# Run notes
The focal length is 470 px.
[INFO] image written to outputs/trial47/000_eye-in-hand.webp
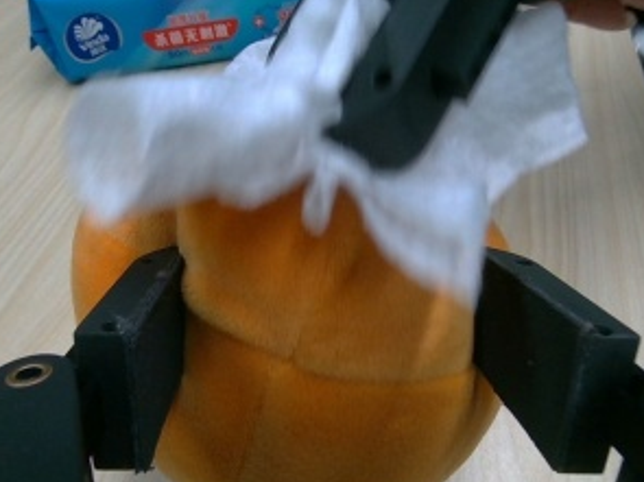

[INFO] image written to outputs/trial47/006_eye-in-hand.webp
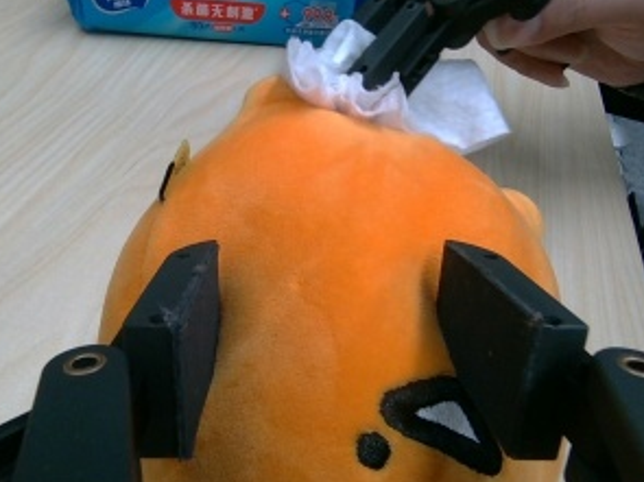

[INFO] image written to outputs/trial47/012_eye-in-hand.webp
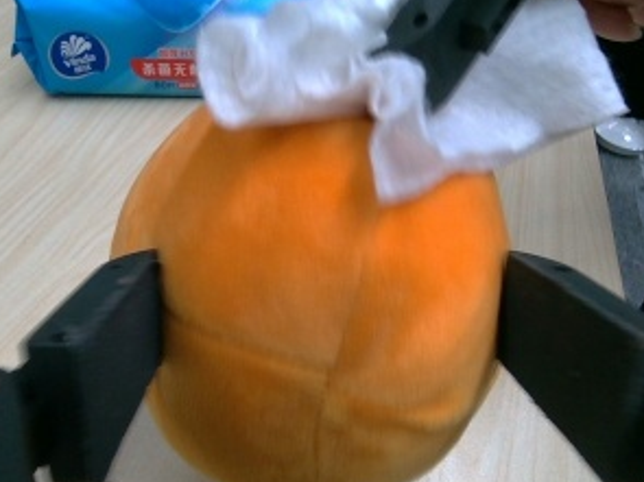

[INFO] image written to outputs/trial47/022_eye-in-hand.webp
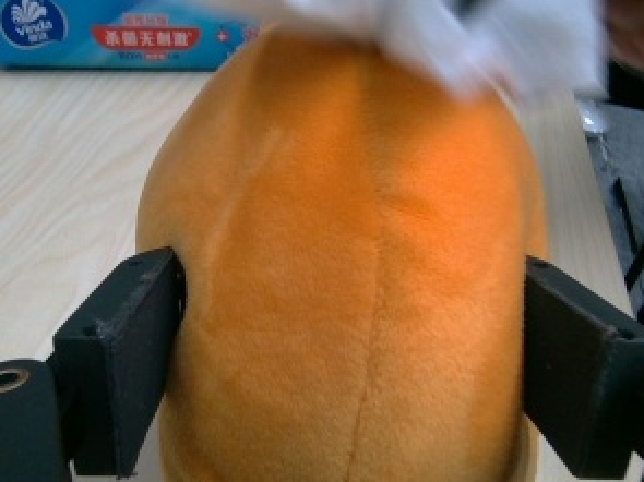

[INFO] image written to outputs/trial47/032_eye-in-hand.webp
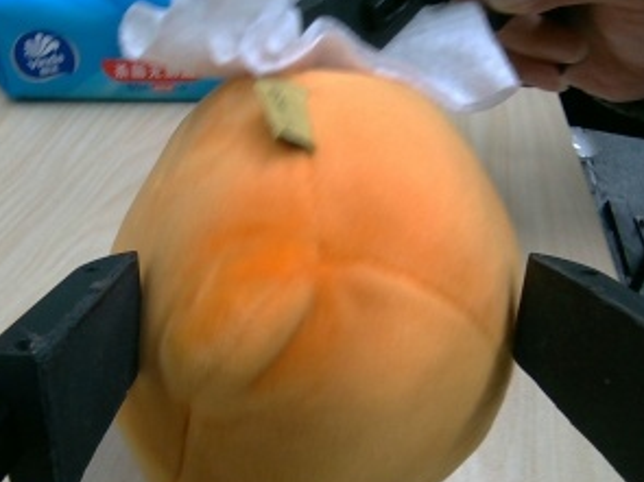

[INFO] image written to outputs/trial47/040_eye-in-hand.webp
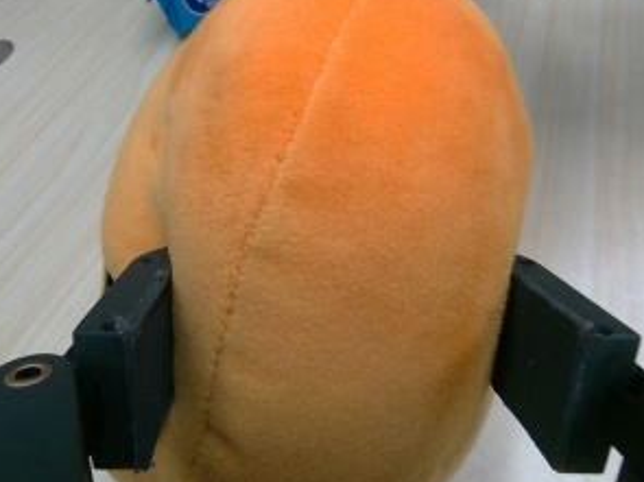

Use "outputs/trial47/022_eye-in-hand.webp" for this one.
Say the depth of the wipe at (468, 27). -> 8.2 cm
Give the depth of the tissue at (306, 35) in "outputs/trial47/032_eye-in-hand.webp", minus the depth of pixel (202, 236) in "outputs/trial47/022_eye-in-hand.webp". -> 3.0 cm
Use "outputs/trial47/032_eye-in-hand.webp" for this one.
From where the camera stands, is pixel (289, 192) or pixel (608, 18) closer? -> pixel (289, 192)
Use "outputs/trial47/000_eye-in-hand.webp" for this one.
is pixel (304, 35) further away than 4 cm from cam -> yep
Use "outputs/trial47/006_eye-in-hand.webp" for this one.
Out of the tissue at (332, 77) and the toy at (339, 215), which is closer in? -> the toy
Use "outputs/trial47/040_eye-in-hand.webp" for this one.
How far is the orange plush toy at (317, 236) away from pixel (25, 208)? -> 22.7 cm
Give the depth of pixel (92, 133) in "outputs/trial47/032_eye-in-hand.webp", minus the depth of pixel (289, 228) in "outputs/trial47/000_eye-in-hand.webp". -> 19.2 cm
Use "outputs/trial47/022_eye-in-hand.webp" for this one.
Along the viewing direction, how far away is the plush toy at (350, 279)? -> 7.1 cm
